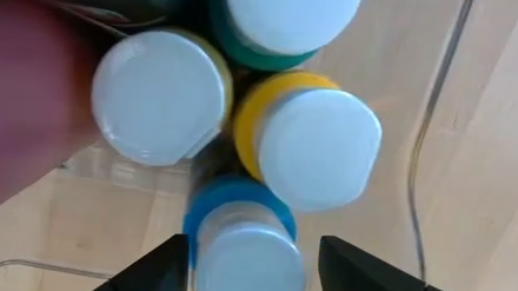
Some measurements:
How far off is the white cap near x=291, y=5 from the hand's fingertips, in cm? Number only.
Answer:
6.5
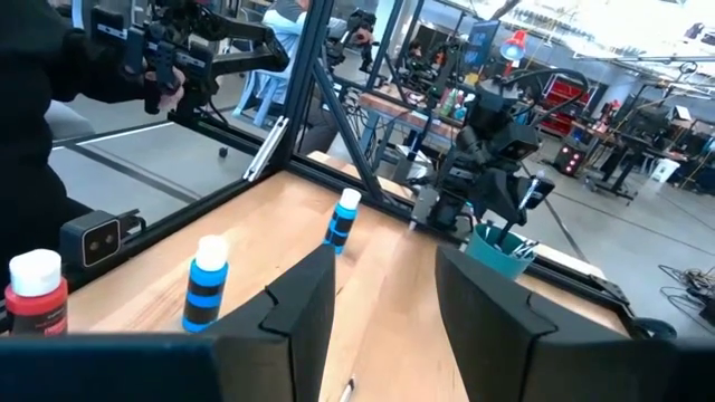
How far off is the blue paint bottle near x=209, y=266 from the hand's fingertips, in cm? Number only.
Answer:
26.6
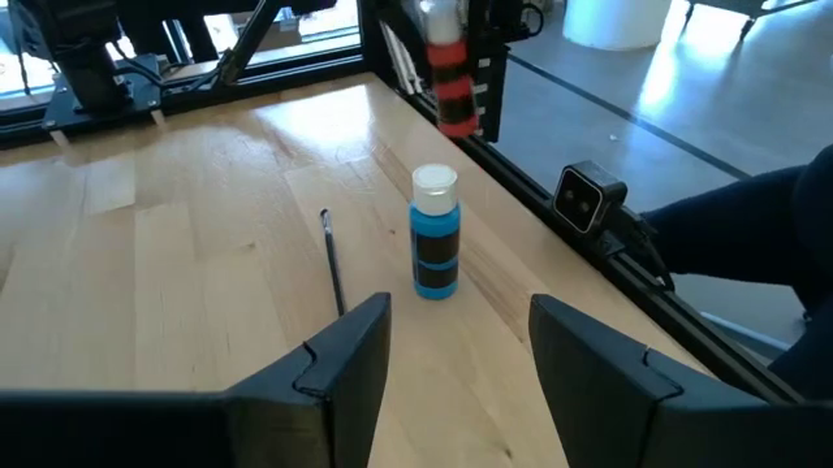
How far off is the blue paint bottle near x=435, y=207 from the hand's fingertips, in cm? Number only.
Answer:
15.3
